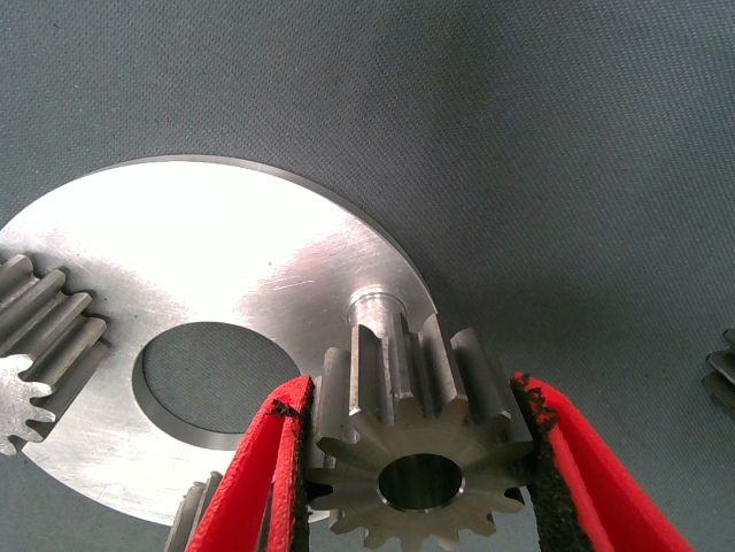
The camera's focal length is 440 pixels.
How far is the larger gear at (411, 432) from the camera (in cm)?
7.3
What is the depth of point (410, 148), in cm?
11.2
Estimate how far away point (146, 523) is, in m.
0.172
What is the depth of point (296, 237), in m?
0.113
